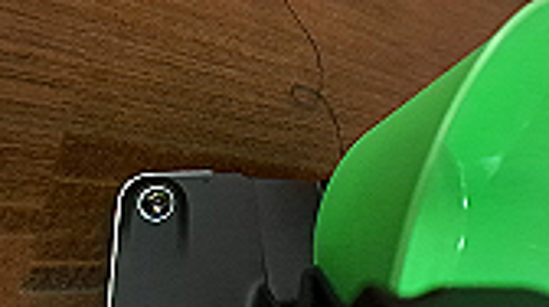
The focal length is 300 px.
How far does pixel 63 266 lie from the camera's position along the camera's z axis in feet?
2.011

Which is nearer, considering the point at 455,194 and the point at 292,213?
the point at 455,194

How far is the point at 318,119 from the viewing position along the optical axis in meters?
1.047

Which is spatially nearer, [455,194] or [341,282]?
[341,282]

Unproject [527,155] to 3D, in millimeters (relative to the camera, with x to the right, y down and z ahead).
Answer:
(145, 1, 169)

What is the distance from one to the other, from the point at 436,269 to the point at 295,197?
412 mm

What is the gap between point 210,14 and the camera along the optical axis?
38.64 inches

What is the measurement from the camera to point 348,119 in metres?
1.114

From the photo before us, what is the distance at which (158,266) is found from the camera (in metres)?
0.434

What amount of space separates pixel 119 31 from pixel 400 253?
94.9cm

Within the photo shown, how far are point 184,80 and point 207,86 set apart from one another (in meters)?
0.068

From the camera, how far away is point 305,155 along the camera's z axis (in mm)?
972

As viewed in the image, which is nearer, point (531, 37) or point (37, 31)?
point (531, 37)

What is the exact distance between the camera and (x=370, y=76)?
125.9cm

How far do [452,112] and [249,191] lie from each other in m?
0.456

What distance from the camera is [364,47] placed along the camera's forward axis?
1.304 m

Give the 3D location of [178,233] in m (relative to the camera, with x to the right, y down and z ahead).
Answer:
(-0.149, 0.124, 0.458)

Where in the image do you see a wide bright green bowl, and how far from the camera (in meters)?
[442, 197], 0.178 meters
